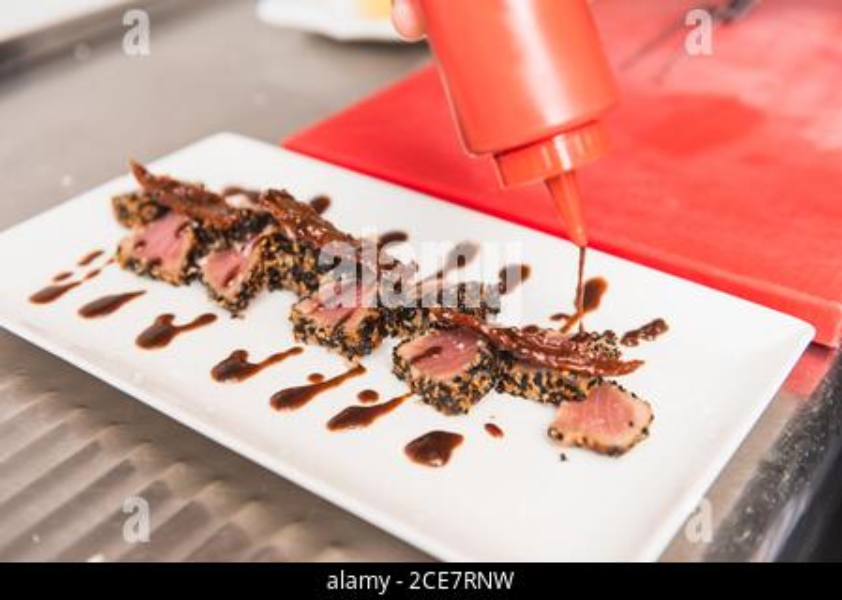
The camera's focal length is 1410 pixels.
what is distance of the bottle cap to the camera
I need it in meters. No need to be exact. 0.51 m.
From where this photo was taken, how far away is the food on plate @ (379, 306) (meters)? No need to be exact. 0.58 m.
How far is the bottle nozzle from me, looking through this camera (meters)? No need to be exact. 0.53 m.
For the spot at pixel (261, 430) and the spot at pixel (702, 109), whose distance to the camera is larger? The spot at pixel (702, 109).
